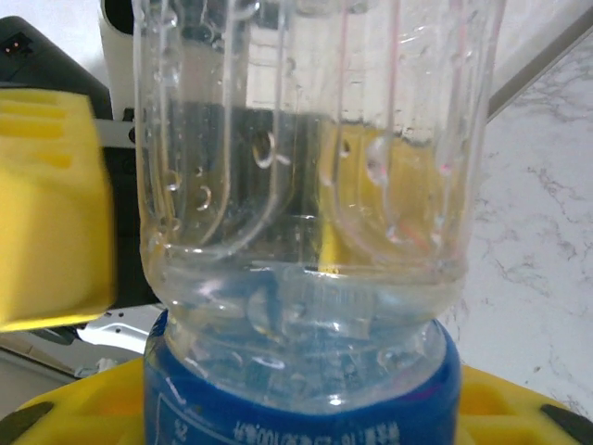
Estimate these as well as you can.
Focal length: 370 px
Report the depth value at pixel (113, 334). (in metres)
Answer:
Roughly 0.422 m.
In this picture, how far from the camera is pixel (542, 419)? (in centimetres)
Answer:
Roughly 5.9 cm.
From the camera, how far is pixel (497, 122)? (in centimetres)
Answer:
Roughly 59.2 cm.
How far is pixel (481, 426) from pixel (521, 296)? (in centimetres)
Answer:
Roughly 41.2 cm.
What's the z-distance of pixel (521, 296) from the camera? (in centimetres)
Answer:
Roughly 40.3 cm.
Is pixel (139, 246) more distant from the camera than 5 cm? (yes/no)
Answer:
Yes.
